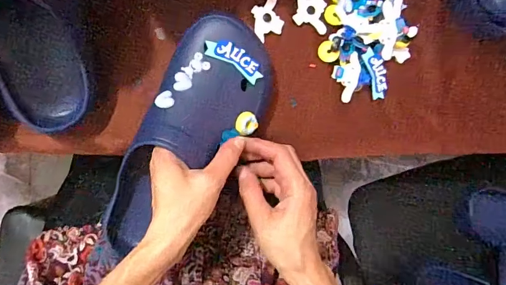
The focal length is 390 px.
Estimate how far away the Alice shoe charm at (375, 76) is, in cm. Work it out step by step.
Edges: (369, 46), (383, 98)
Physical size ≈ 6.3 cm
Apparent size = sqrt((383 - 369)^2 + (98 - 46)^2) = 54 px
Depth = focal length * physical size / apparent size = 390 * 6.3 / 54 = 45.5 cm
